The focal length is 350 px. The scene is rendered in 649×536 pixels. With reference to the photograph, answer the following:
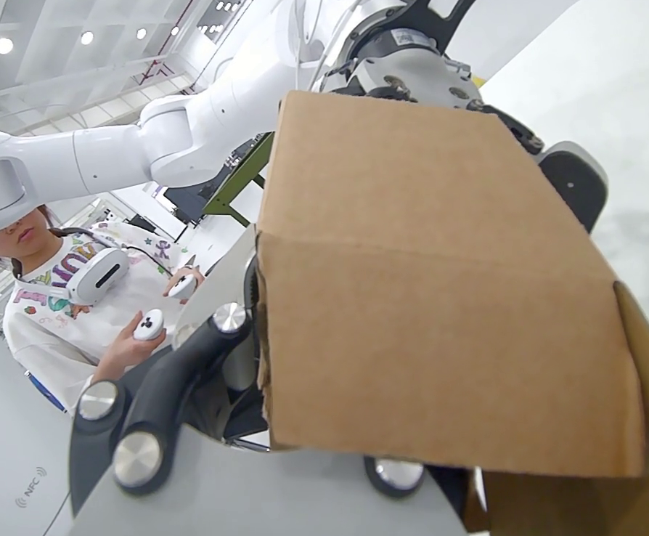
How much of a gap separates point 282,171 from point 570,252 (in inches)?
2.89

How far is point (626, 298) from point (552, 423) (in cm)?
3.2

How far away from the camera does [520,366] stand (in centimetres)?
7.3

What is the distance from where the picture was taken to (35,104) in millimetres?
4517

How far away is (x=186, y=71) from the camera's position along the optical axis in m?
5.781

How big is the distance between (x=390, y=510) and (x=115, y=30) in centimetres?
704.4

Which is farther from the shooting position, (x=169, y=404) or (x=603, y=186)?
(x=603, y=186)

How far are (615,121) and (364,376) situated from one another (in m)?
0.369

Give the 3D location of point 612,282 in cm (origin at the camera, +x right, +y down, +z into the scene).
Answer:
(6.3, 0.3, 7.9)

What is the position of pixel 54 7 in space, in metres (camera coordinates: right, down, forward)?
(-3.591, -3.425, 3.645)

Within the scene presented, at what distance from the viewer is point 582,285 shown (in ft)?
0.261

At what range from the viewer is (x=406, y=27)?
0.660ft

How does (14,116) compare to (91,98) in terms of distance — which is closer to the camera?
(14,116)

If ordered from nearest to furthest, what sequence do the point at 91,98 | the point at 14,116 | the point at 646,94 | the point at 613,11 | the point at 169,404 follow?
1. the point at 169,404
2. the point at 646,94
3. the point at 613,11
4. the point at 14,116
5. the point at 91,98

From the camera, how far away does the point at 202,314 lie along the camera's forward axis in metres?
0.089

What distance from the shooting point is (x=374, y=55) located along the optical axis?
0.656 feet

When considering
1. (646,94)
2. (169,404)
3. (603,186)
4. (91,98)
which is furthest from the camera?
(91,98)

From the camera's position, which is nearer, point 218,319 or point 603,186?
point 218,319

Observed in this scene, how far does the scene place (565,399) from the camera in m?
0.072

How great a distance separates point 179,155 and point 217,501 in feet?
1.312

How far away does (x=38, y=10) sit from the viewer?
343.0 cm

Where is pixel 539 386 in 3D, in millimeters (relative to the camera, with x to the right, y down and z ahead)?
(41, 23, 72)

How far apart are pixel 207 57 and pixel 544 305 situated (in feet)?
23.100
